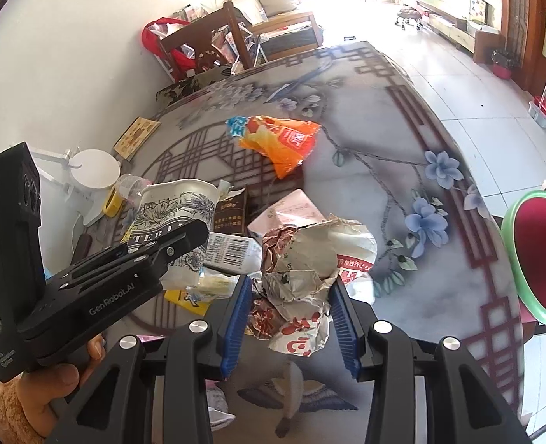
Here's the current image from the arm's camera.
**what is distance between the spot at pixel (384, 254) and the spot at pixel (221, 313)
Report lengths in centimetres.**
It comes to 20.5 centimetres.

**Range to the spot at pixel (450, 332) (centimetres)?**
It's 17.2 centimetres away.

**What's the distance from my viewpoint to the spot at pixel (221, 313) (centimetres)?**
Roughly 9.2 centimetres from the viewpoint.

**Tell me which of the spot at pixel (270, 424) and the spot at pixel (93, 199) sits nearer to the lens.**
Should be the spot at pixel (270, 424).

